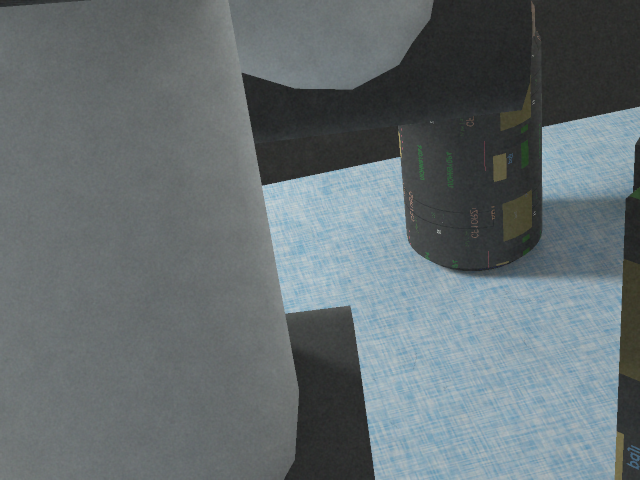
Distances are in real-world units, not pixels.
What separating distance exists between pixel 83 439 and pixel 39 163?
0.075 metres

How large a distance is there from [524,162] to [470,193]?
0.033m

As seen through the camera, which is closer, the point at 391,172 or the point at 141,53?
the point at 141,53

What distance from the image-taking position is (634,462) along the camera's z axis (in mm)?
452

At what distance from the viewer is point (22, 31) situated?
154 millimetres

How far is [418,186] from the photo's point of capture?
2.169ft

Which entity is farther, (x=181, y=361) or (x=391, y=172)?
(x=391, y=172)

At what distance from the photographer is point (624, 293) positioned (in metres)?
0.415

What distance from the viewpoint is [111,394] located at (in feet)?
0.714

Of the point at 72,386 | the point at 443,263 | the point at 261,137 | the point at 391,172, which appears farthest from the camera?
the point at 391,172

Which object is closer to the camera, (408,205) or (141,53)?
(141,53)

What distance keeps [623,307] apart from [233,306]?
8.90 inches

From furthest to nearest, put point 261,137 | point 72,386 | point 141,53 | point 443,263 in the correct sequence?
point 443,263
point 261,137
point 72,386
point 141,53

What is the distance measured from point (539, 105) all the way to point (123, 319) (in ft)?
1.549

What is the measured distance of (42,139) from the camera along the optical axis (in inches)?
6.60

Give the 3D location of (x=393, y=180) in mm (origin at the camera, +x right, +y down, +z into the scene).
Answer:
(47, -38, 772)

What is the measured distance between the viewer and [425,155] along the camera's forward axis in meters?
0.644

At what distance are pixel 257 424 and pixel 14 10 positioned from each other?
5.15 inches

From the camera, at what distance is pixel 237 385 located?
243 mm

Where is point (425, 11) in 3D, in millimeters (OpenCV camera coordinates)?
(32, -70, 371)

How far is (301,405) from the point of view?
11.69 inches

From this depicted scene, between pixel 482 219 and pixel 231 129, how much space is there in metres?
0.462

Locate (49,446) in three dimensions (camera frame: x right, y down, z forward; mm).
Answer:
(-51, 39, 228)
